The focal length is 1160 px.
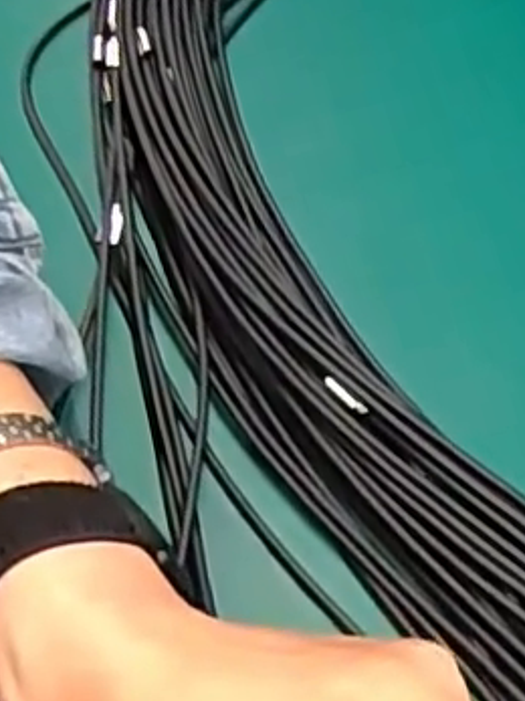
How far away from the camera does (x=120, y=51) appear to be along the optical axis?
464 millimetres

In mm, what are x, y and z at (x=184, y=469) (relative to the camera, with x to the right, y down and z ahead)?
(-26, 39, 393)

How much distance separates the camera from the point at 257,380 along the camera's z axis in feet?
1.323

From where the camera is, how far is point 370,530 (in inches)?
15.09

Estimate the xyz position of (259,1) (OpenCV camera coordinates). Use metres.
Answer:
(-0.001, -0.158, 0.508)

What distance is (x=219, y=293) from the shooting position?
41.5 centimetres

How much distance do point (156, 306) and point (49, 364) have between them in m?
0.087

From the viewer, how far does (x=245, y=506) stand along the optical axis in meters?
0.403

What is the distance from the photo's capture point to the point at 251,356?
40.6cm

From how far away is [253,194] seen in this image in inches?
16.69

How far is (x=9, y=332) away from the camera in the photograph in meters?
0.338

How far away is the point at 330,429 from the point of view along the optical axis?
0.389 metres

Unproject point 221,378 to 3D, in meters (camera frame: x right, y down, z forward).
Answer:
(-0.015, 0.009, 0.411)
